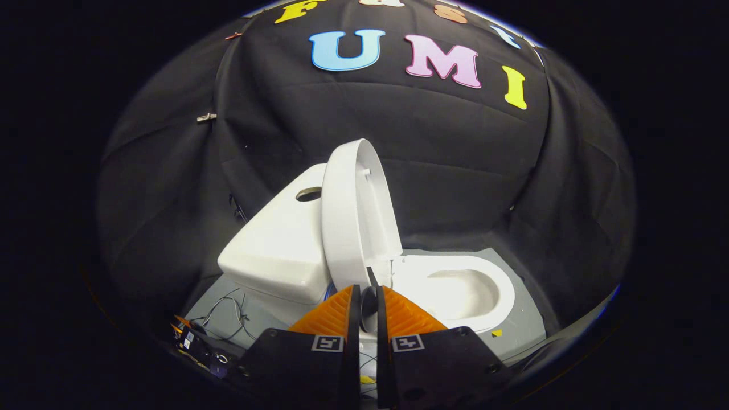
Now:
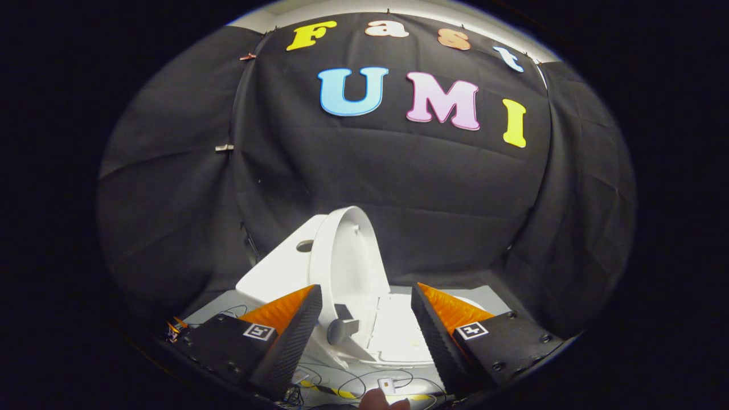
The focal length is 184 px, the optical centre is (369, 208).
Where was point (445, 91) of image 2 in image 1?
[445, 52]
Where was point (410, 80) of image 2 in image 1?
[409, 41]
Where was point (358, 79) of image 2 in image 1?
[353, 39]
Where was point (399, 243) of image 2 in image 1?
[402, 201]
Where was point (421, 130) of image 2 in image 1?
[422, 84]
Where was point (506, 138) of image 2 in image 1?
[508, 99]
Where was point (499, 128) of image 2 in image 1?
[501, 89]
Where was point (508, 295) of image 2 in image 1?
[513, 259]
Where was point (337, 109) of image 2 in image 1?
[331, 65]
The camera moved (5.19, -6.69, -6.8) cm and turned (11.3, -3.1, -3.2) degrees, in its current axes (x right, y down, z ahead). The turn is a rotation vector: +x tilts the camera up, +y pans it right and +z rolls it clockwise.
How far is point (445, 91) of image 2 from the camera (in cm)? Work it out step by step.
Match in image 1: (445, 52)
Lens distortion: too large to triangulate
Estimated depth ≈ 63.3 cm
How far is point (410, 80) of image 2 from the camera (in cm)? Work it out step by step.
Match in image 1: (409, 41)
Lens distortion: too large to triangulate
Estimated depth ≈ 63.1 cm
